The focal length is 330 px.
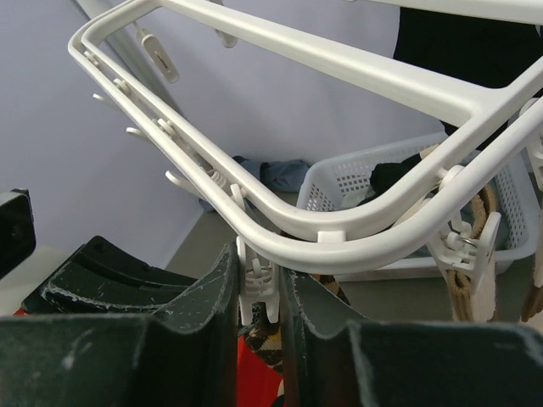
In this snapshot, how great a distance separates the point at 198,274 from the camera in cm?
80.2

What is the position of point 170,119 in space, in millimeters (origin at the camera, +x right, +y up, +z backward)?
(-56, 48, -183)

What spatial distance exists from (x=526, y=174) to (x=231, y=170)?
0.48 m

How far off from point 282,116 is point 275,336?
656 mm

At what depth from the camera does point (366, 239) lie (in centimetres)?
9.9

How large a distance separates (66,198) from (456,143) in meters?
0.84

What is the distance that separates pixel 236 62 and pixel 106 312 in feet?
2.18

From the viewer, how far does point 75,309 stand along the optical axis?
0.579ft

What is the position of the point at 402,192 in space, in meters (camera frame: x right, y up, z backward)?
(0.043, 0.005, -0.108)

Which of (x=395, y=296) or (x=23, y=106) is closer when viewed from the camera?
(x=395, y=296)

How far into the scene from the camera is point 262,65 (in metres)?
0.70

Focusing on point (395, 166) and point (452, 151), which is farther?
point (395, 166)

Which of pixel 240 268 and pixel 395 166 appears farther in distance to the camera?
pixel 395 166

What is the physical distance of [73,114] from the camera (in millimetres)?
763

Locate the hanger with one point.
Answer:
(340, 231)

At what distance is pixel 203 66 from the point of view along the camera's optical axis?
777 mm

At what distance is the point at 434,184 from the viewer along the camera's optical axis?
0.372 feet

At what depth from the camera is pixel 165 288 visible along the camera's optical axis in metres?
0.20
